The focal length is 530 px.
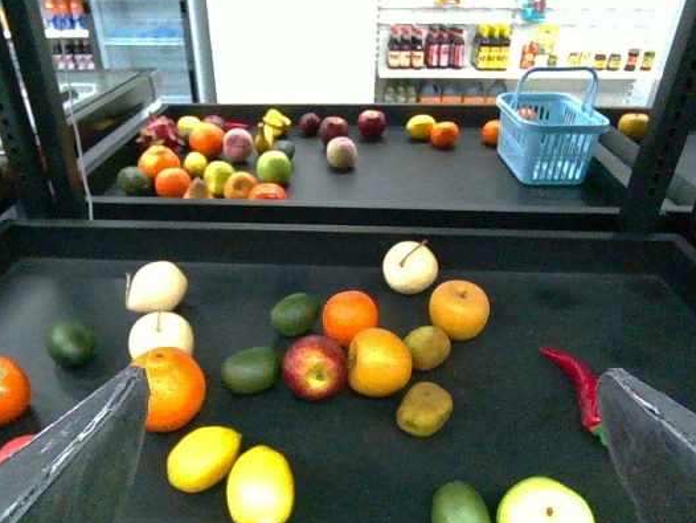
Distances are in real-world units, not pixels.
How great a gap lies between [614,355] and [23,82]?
1023mm

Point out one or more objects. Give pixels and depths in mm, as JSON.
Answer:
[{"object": "lemon", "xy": [260, 486], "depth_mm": 505}]

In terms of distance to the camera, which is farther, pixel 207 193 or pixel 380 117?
pixel 380 117

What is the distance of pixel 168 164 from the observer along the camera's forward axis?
1301mm

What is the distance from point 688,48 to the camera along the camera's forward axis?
83.0cm

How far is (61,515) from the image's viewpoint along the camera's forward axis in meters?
0.071

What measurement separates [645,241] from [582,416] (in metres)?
0.433

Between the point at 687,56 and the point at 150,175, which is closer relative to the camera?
the point at 687,56

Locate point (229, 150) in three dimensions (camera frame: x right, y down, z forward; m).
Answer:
(-0.330, -0.309, 1.457)

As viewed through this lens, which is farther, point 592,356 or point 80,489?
point 592,356

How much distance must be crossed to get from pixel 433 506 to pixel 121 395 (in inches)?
19.73

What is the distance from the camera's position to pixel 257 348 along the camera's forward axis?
68.1 centimetres

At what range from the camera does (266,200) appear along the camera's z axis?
106.5 cm

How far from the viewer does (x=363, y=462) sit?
0.587 meters

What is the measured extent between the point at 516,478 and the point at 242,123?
147.1 cm

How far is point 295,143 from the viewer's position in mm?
1623

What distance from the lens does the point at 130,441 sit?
3.61 inches

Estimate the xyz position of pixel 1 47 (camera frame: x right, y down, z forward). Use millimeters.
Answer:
(-551, -342, 815)
